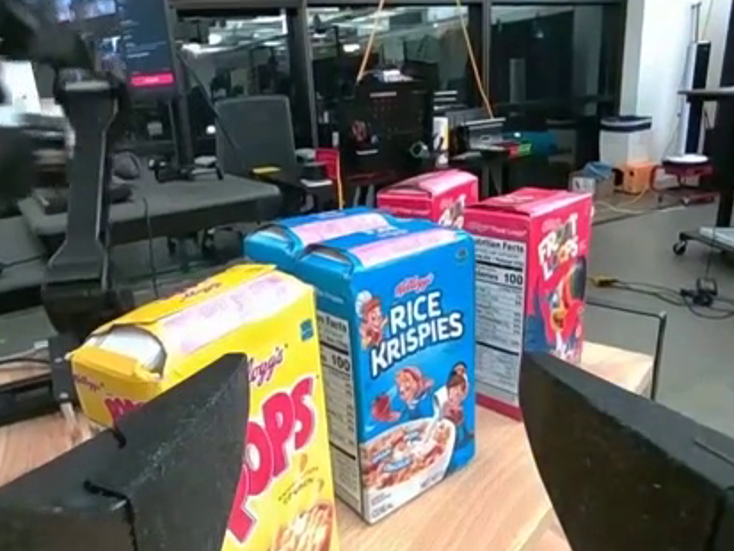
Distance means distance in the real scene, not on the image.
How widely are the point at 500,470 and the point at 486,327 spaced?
87 mm

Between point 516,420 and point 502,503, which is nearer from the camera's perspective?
point 502,503

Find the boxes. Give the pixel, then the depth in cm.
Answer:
(390, 374), 27.5 cm

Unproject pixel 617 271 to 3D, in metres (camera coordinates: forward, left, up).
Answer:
(3.466, -1.469, 0.026)

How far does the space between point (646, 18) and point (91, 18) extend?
489.5 centimetres

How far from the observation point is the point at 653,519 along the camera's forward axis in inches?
2.76

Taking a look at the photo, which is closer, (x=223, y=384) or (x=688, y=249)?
(x=223, y=384)

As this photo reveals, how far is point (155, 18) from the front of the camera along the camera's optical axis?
1132mm

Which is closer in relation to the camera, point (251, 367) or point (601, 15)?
point (251, 367)

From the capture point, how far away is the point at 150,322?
17.4cm

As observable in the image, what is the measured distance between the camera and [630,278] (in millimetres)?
3365

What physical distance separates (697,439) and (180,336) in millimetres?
141

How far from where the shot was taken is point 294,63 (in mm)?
3514

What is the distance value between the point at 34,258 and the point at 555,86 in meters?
4.75

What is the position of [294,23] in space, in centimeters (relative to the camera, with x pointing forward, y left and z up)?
(346.1, 44.3, 151.7)

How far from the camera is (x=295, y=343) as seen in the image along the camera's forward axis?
0.725 feet

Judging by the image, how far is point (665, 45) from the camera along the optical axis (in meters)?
4.93

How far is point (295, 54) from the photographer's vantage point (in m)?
3.49
